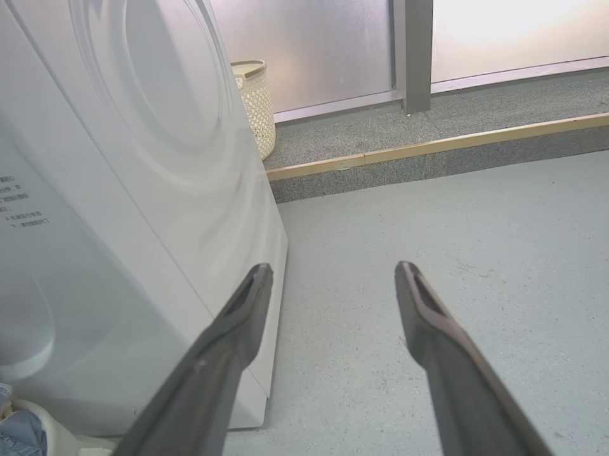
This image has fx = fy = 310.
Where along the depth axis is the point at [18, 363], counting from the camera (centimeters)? 37.8 centimeters
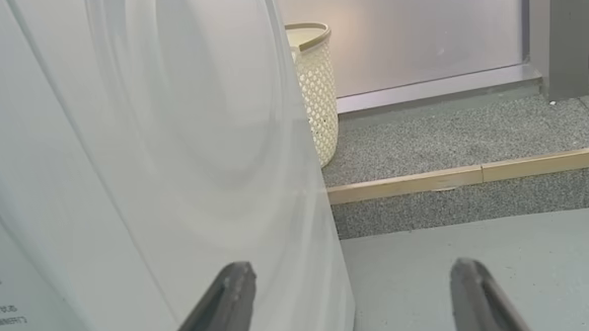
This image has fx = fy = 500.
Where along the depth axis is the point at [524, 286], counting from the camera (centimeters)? 74.6 centimeters
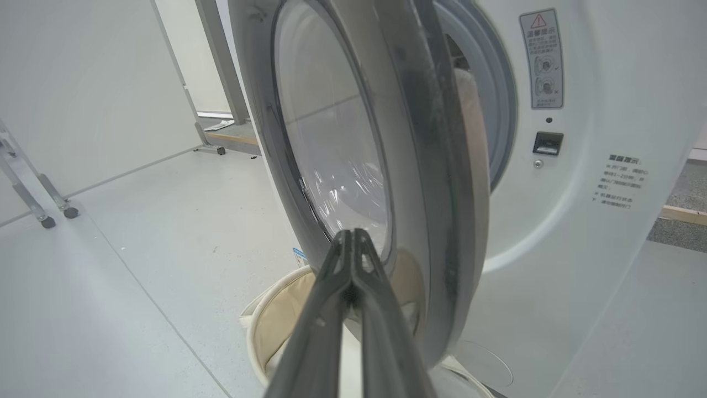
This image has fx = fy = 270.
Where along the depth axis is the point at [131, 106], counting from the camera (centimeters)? 175.9 centimeters
